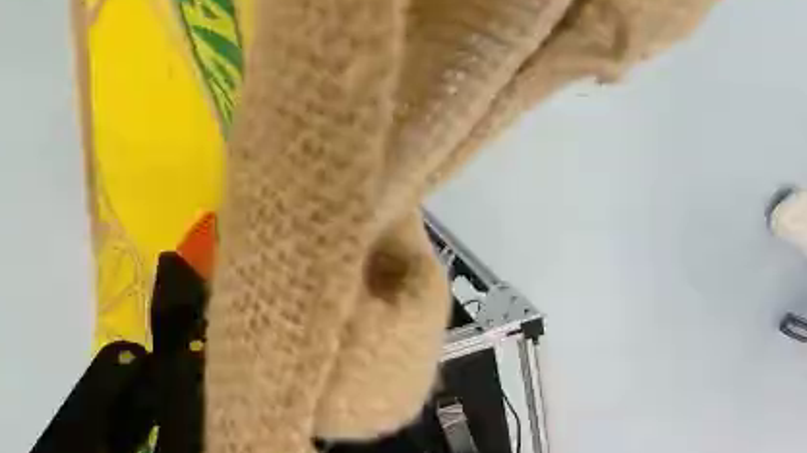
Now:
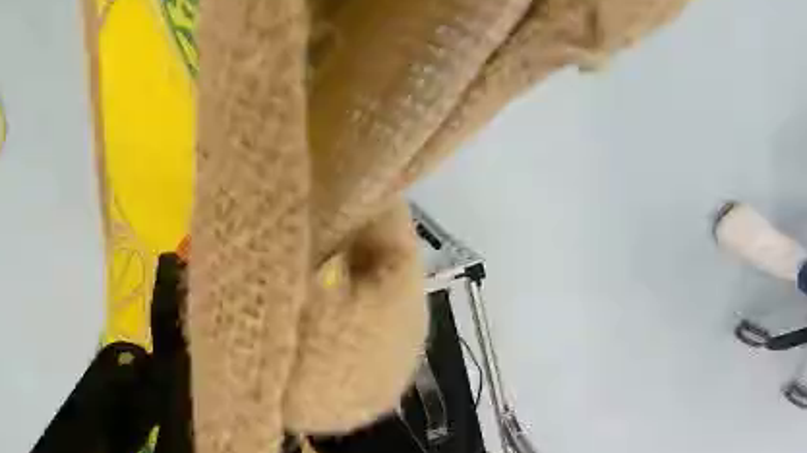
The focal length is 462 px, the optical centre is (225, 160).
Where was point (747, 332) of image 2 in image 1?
[794, 326]
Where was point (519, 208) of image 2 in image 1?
[562, 192]
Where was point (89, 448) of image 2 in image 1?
on the gripper
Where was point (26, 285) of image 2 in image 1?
[13, 274]
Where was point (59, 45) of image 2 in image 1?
[46, 2]
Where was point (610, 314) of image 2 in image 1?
[652, 308]
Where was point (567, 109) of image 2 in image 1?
[622, 81]
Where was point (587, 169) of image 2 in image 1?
[639, 149]
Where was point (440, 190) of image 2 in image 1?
[475, 172]
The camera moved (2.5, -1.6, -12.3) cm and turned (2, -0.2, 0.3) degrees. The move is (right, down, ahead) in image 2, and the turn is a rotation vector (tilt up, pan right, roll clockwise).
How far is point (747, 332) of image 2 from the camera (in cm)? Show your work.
Same point in image 1: (794, 326)
Lens distortion: too large to triangulate
Depth ≈ 122.9 cm
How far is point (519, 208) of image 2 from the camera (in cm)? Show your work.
Same point in image 1: (562, 192)
Lens distortion: small
Without the rotation = (562, 192) rotated by (-2, 0.2, -0.3) degrees = (566, 207)
Disparity in x = 566 - 519 = 47 px
Pixels from centre = 566 - 225 = 341 px
Depth = (focal length × move right - pixels from centre × move ahead) / disparity = (462 × 2.5 - 341 × (-12.3)) / 47 = (1155 - (-4194.3)) / 47 = 5349.3 / 47 = 113.8 cm
